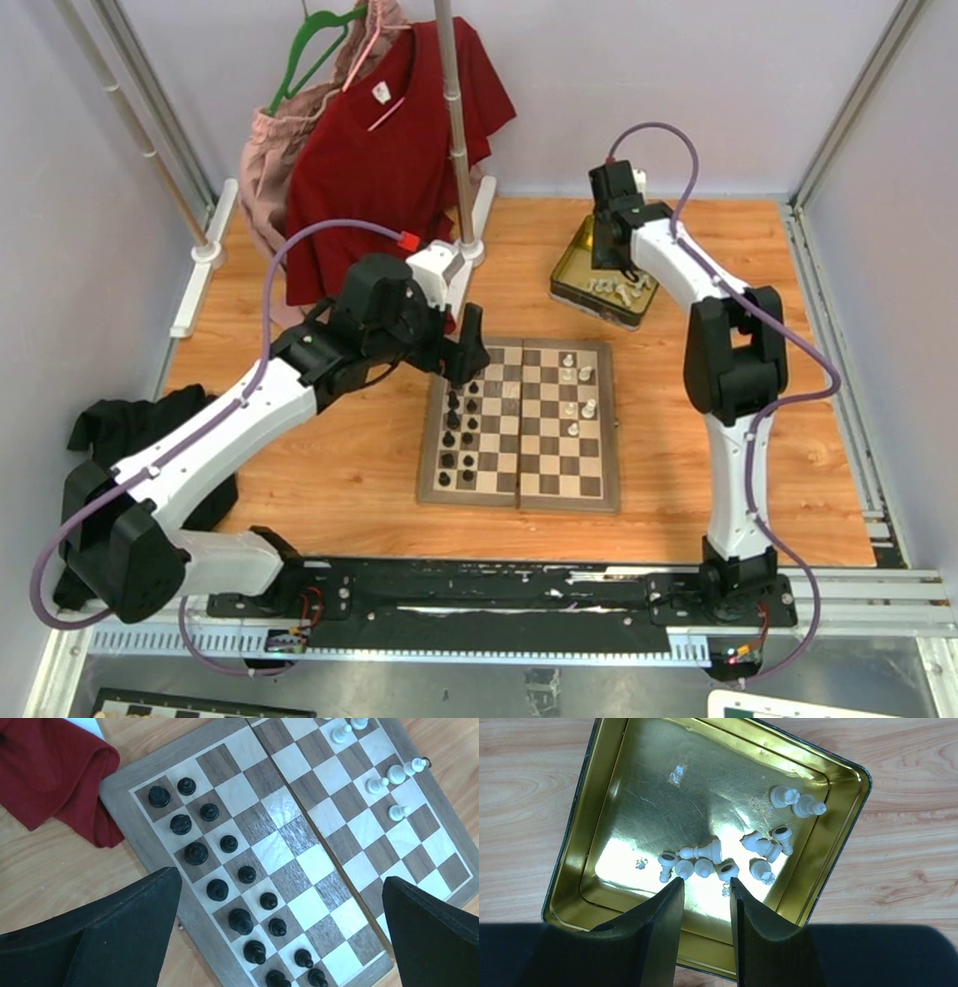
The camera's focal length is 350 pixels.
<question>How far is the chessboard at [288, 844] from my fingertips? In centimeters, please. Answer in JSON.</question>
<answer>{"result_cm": 17.6}</answer>
